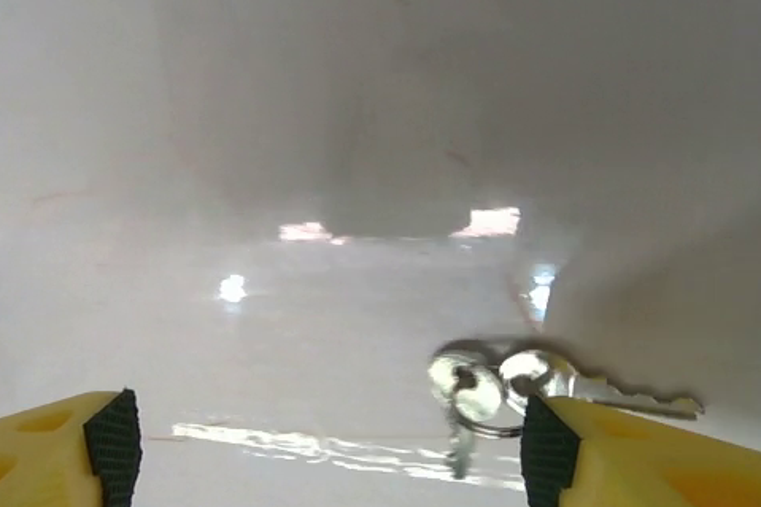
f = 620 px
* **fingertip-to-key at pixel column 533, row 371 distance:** 0.037 m
